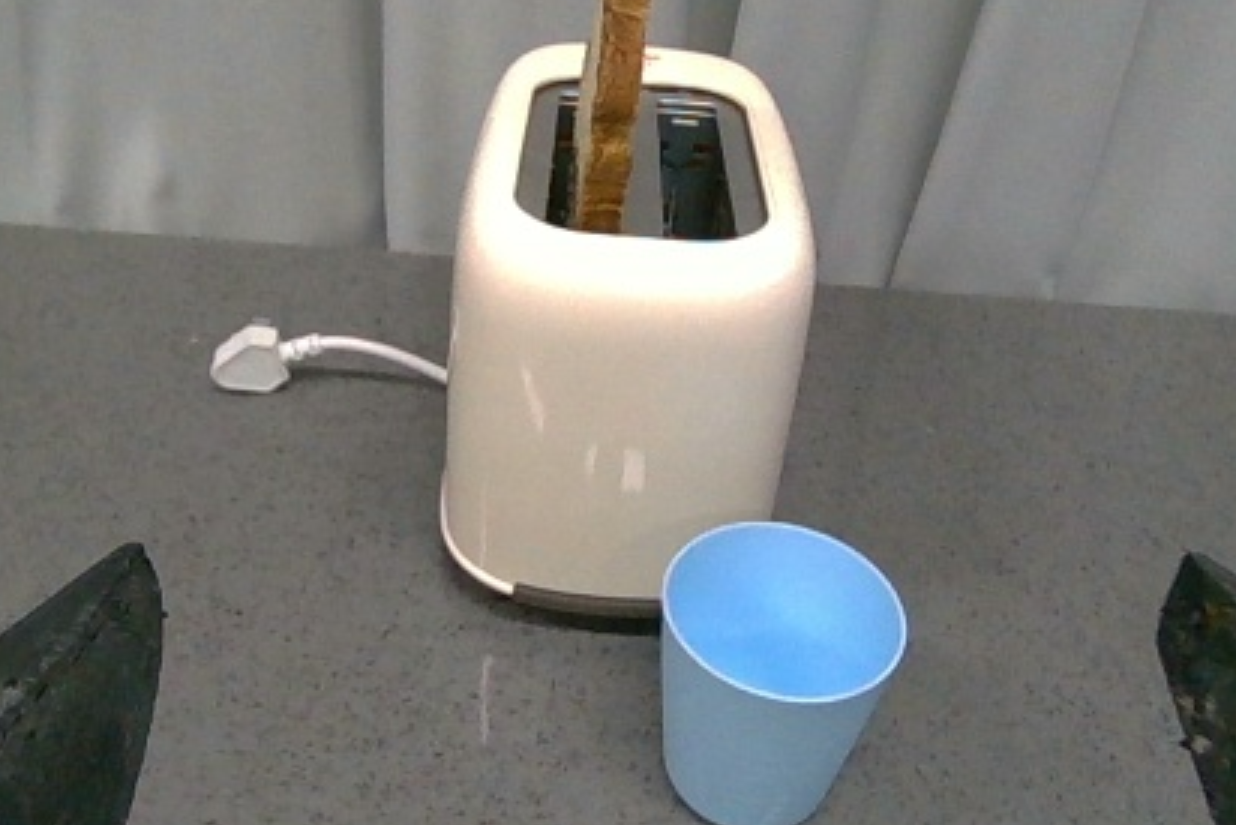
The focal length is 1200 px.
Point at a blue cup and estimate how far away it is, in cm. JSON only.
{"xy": [787, 631], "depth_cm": 42.7}
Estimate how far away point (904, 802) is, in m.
0.420
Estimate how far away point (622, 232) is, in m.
0.418
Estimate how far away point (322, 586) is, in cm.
48.8
